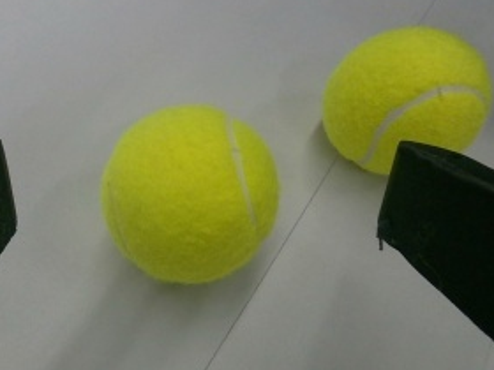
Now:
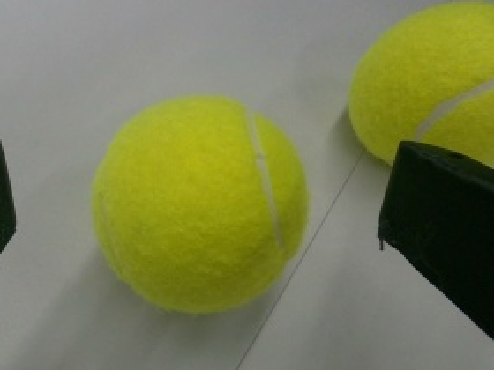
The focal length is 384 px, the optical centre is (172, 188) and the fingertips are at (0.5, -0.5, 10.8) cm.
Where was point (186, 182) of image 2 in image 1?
[176, 169]
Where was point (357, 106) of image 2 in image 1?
[327, 115]
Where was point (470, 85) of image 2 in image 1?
[413, 95]
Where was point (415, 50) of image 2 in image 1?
[370, 67]
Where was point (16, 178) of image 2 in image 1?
[36, 179]
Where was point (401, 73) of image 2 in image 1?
[359, 86]
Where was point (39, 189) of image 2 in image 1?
[55, 188]
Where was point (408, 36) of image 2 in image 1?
[365, 55]
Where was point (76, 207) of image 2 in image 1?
[87, 202]
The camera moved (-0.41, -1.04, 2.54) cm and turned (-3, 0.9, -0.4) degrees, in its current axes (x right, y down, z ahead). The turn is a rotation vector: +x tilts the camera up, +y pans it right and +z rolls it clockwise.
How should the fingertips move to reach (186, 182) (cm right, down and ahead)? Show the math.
Same point in image 1: (176, 169)
Lens distortion: small
With the camera's turn undone = (176, 169) rotated by (3, -0.9, 0.4) degrees = (170, 149)
Disparity in y = 149 - 182 = -33 px
Pixels from centre = 149 - 188 = -39 px
Depth = (focal length * move down - pixels from centre * move ahead) / disparity = (384 * (-1.04) - (-39) * 2.54) / (-33) = (-399.36 - (-99.06)) / (-33) = -300.3 / (-33) = 9.1 cm
Right of the camera = (x - centre x) * depth / focal length = (186 - 172) * 9.1 / 384 = 0.3 cm
Down from the camera = (y - centre y) * depth / focal length = (182 - 188) * 9.1 / 384 = -0.1 cm
From the fingertips = (right, down, depth) - fingertips = (0.3, -0.1, 9.1) - (0.5, -0.5, 10.8) = (-0.2, 0.4, -1.7) cm
Between the fingers? yes
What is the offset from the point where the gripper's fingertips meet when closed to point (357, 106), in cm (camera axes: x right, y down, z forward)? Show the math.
Same point in image 1: (327, 115)
Lens distortion: small
With the camera's turn undone = (327, 115) rotated by (3, -0.9, 0.4) degrees = (322, 96)
Disparity in x = 322 - 357 = -35 px
Pixels from centre = 322 - 172 = 150 px
Depth = (focal length * move right - pixels from centre * move ahead) / disparity = (384 * (-0.41) - 150 * 2.54) / (-35) = (-157.44 - 381) / (-35) = -538.44 / (-35) = 15.4 cm
Right of the camera = (x - centre x) * depth / focal length = (357 - 172) * 15.4 / 384 = 7.4 cm
Down from the camera = (y - centre y) * depth / focal length = (106 - 188) * 15.4 / 384 = -3.3 cm
From the fingertips = (right, down, depth) - fingertips = (7.4, -3.3, 15.4) - (0.5, -0.5, 10.8) = (6.9, -2.8, 4.6) cm
Between the fingers? no
